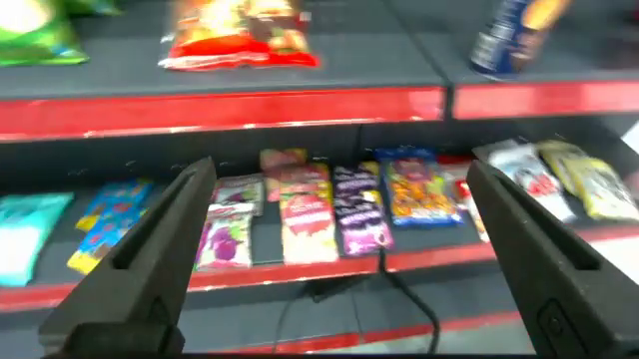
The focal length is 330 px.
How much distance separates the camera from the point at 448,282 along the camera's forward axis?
109.7 cm

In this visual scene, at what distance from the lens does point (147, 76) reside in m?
0.37

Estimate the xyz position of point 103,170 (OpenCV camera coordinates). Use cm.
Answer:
(-52.7, -3.8, 80.2)

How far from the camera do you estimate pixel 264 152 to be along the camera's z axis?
32.37 inches

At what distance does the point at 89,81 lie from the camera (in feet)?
1.19

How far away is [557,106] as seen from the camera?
0.43 metres

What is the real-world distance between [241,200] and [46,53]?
1.417 feet

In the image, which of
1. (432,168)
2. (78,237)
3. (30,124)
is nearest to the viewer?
(30,124)

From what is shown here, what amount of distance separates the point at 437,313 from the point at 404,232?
0.46 meters

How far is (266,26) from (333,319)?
33.79 inches

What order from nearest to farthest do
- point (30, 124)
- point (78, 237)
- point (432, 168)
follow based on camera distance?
point (30, 124), point (78, 237), point (432, 168)

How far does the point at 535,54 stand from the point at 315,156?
0.52 m

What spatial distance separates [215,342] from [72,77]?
2.601 feet

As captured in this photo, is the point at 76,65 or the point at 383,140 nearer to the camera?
the point at 76,65

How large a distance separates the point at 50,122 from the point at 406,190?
0.66 metres

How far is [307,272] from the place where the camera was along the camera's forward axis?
27.02 inches

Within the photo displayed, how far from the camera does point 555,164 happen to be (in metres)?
0.89

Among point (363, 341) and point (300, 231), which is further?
point (363, 341)

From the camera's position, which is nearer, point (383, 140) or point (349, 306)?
point (383, 140)

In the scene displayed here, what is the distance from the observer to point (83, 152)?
2.500 ft

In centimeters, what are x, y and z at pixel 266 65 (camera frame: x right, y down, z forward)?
(-6.4, -14.8, 40.3)

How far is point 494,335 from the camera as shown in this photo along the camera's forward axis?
1.06 m

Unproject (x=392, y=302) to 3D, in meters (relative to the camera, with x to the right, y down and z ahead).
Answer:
(0.237, 0.372, 1.038)
